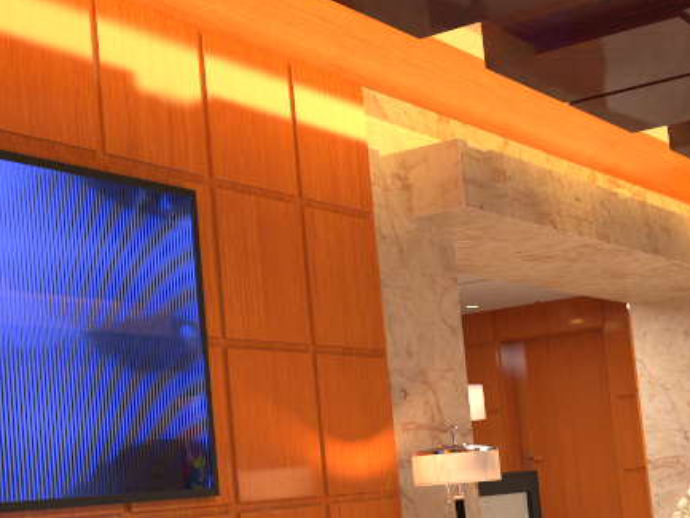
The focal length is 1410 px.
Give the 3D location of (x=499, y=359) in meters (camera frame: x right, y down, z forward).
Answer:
(1.79, 1.18, 16.61)

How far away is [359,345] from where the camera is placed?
25.9ft

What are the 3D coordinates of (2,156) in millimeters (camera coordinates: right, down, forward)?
(-1380, -413, 5631)

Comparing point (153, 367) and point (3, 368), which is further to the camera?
point (153, 367)

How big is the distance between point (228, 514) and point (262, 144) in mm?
1955

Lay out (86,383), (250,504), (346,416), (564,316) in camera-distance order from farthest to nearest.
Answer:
(564,316) → (346,416) → (250,504) → (86,383)

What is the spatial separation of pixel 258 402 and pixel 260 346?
0.30m

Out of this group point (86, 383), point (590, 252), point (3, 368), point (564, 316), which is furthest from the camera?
point (564, 316)

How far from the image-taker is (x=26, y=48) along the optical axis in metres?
5.95

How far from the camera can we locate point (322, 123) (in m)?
7.95

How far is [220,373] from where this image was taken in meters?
6.75

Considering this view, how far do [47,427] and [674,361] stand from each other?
9.64m

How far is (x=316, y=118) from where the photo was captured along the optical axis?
7898 mm

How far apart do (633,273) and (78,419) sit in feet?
24.3

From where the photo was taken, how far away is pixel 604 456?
1619 centimetres

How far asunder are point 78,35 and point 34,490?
2.06 metres

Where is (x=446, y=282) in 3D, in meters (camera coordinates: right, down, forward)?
(0.64, 0.15, 9.03)

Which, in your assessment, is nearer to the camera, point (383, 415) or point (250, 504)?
point (250, 504)

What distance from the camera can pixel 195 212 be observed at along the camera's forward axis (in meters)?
6.69

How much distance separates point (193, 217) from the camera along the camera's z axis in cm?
667

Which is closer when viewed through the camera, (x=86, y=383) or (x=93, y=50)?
(x=86, y=383)

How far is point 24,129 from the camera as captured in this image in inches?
231

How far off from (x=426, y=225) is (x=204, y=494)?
10.0 ft
